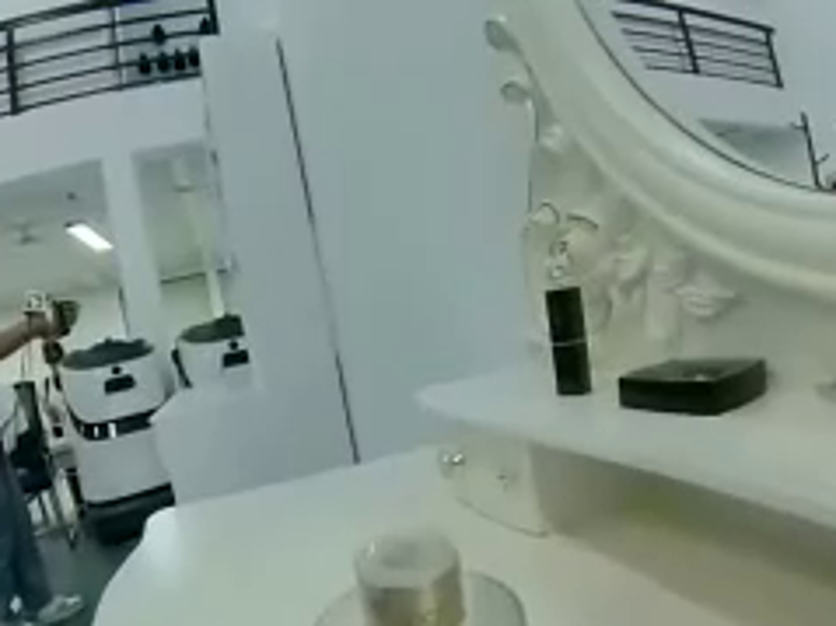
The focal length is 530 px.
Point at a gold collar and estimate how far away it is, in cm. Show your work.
Pixel: (411, 599)
Edges: (365, 613), (463, 602)
Apparent size = √((463 − 365)² + (613 − 602)²) = 99 px
Actual size ≈ 2.7 cm
Distance from the camera = focal length × actual size ÷ apparent size = 530 × 2.7 ÷ 99 = 14.5 cm
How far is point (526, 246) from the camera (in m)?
0.454
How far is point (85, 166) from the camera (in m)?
3.204
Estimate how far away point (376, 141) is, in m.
0.938
